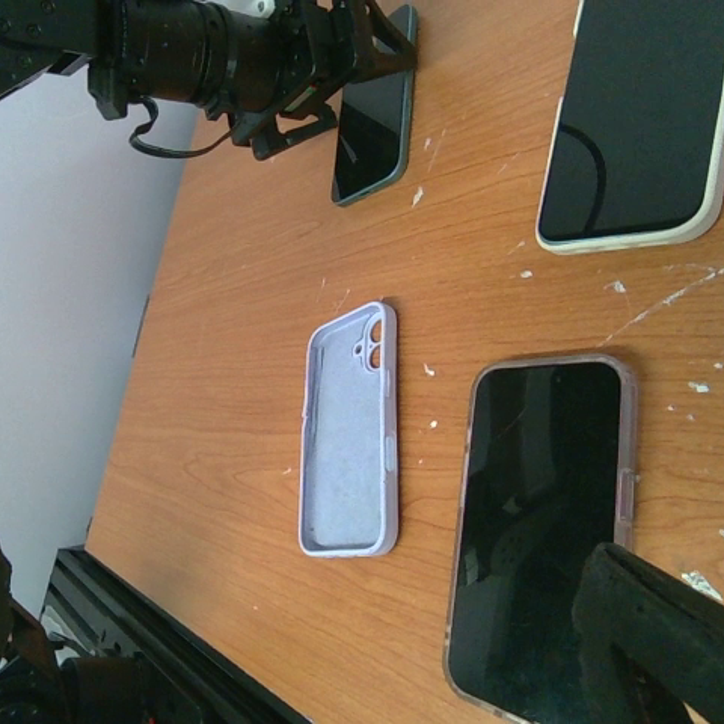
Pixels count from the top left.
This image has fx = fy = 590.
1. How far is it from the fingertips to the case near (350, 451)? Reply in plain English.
Straight-line range from the fingertips to the case near (350, 451): 267 mm.
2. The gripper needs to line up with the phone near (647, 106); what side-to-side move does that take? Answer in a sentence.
Centering the tool tip on the phone near (647, 106) calls for a sideways translation of 154 mm right.
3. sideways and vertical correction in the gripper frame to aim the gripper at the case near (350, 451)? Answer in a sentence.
The sideways and vertical offset from the gripper's axis to the case near (350, 451) is 34 mm right and 143 mm down.
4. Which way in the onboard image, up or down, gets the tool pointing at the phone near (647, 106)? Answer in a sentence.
Aiming the end effector at the phone near (647, 106) requires, in the camera image, a move up.
